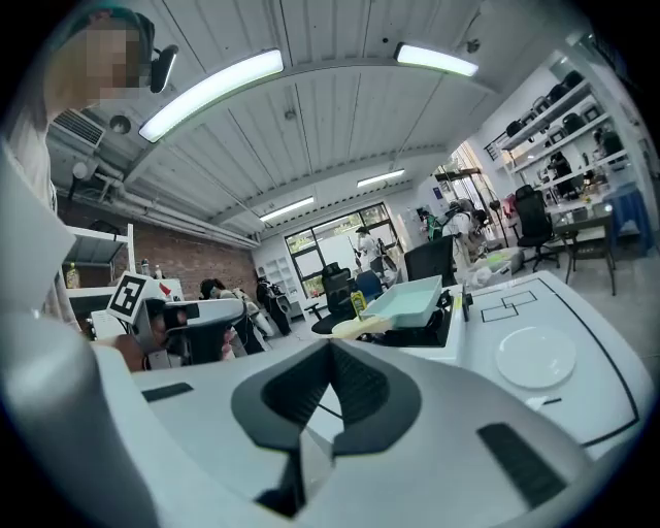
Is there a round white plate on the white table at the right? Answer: Yes, there is.
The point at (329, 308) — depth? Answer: 6.8 ft.
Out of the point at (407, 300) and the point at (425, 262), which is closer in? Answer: The nearer one is the point at (407, 300).
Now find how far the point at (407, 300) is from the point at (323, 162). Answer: Straight line: 9.3 ft.
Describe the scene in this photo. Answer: A fisheye view shows a bright workshop or office with a white corrugated ceiling, long lights, a brick wall and large windows. A dark gripper is in the foreground, with a pale green tray and a white table holding a round white plate beyond it. Black office chairs, shelves and several people are further back.
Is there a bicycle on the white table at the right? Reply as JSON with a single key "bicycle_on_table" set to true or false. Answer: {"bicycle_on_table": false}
